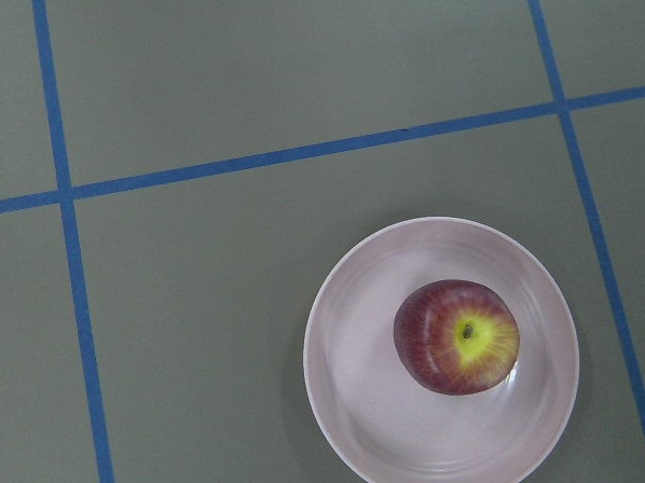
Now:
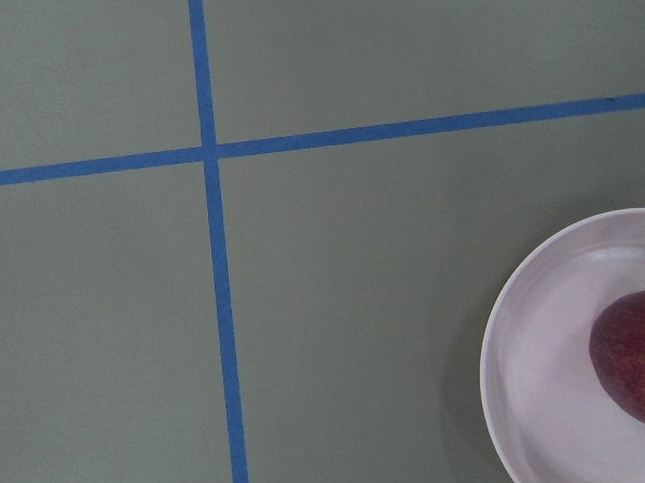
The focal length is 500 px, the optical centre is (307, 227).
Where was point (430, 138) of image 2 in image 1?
[260, 170]
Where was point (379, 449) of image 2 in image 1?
[231, 443]
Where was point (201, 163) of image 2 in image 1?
[57, 204]
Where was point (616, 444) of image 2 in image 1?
[427, 414]
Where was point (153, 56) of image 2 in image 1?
[9, 112]
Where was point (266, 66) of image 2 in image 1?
[114, 116]
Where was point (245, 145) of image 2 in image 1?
[98, 185]
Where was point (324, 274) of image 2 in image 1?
[174, 294]
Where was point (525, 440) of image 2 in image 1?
[352, 419]
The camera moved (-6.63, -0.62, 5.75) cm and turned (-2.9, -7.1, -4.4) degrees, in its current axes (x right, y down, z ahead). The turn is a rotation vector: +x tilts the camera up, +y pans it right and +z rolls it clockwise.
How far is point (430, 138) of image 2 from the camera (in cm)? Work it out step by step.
Same point in image 1: (260, 170)
Lens distortion: small
Without the rotation = (260, 170) rotated by (2.9, 7.1, 4.4) degrees = (327, 143)
Shift in x = 327 − 430 = -103 px
Pixels from centre = 327 − 307 = 20 px
Depth = (focal length × move right − pixels from centre × move ahead) / shift = (500 × (-6.63) − 20 × 5.75) / (-103) = (-3315 − 115) / (-103) = -3430 / (-103) = 33.3 cm
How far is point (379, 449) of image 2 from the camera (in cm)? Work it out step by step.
Same point in image 1: (231, 443)
Lens distortion: small
Without the rotation = (231, 443) rotated by (2.9, 7.1, 4.4) degrees = (280, 407)
Shift in x = 280 − 379 = -99 px
Pixels from centre = 280 − 307 = -27 px
Depth = (focal length × move right − pixels from centre × move ahead) / shift = (500 × (-6.63) − (-27) × 5.75) / (-99) = (-3315 − (-155.25)) / (-99) = -3159.75 / (-99) = 31.9 cm
